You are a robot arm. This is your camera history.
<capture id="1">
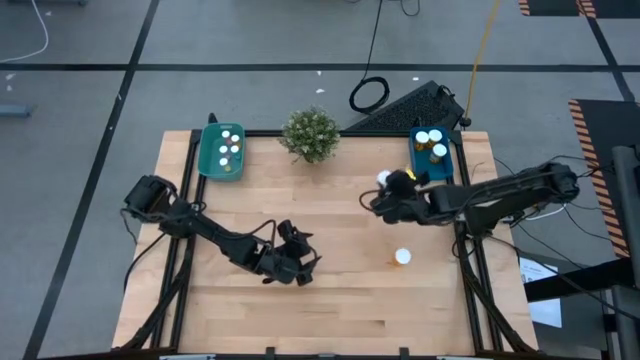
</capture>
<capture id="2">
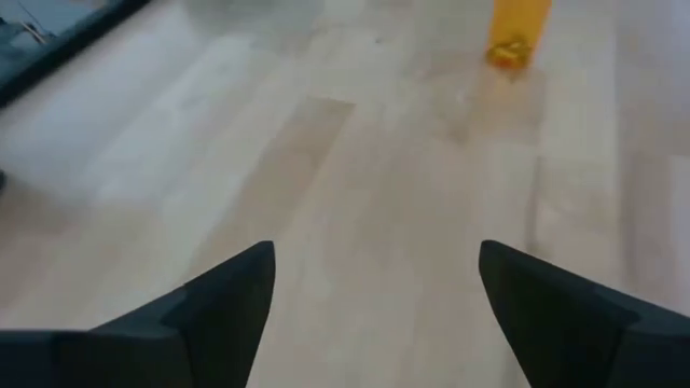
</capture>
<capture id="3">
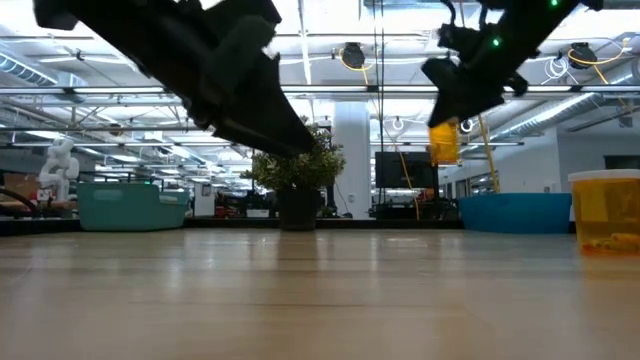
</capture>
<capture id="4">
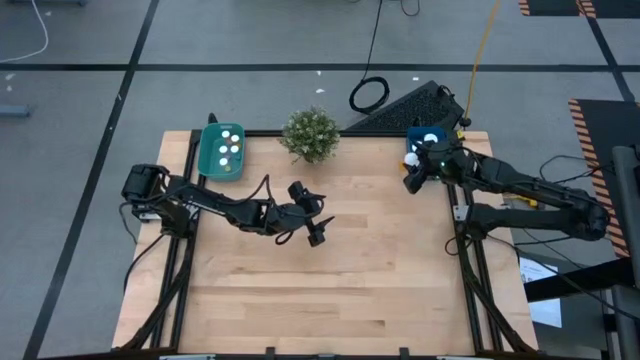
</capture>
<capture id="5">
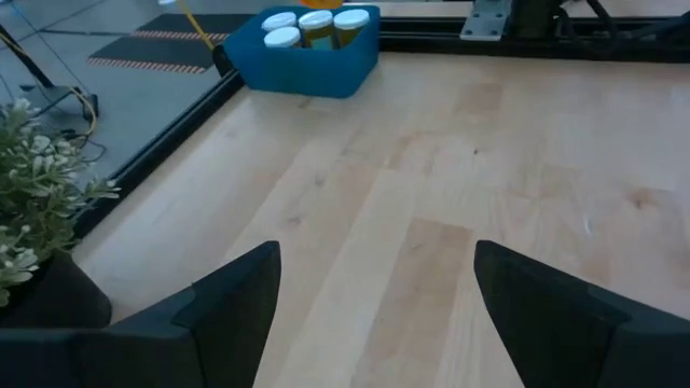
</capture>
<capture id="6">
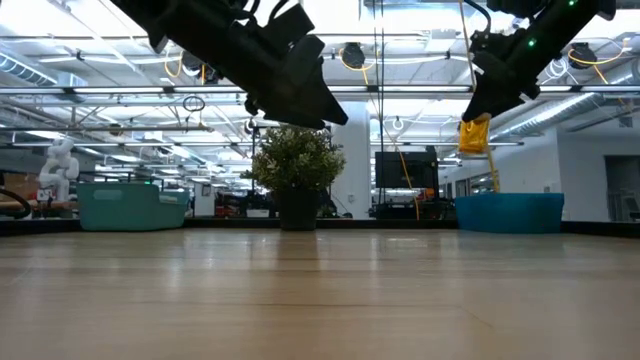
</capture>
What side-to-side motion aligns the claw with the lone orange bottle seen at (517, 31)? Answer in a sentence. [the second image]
The left/right displacement of the lone orange bottle seen at (517, 31) relative to the tool tip is 12.1 cm to the right.
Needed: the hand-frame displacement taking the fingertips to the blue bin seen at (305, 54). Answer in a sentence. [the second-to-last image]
For the jaws to reach the blue bin seen at (305, 54), they need to travel 6.0 cm to the left, 7.3 cm up and 33.8 cm forward.
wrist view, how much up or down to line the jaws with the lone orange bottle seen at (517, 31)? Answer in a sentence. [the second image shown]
In the gripper's frame, the lone orange bottle seen at (517, 31)'s up/down displacement from the approach line is 8.4 cm up.
